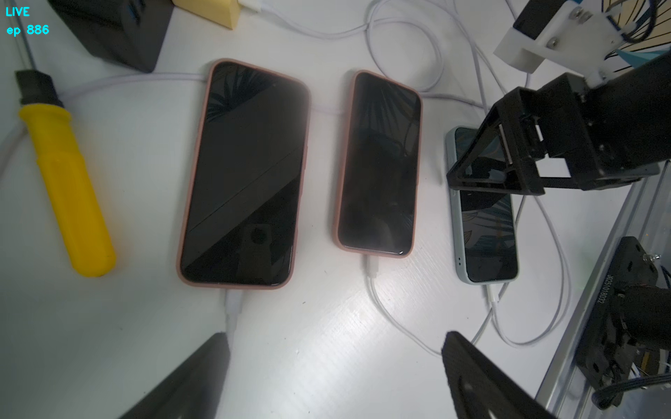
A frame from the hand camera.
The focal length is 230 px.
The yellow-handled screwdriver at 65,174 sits 0.128 m from the camera.
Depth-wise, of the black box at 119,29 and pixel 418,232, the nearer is the black box at 119,29.
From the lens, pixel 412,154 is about 0.214 m away.
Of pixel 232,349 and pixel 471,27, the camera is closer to pixel 232,349.
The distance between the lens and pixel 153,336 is 0.144 m.
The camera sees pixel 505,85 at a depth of 0.287 m.
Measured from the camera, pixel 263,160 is 0.168 m away.
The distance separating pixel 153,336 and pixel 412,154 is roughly 0.229 m.
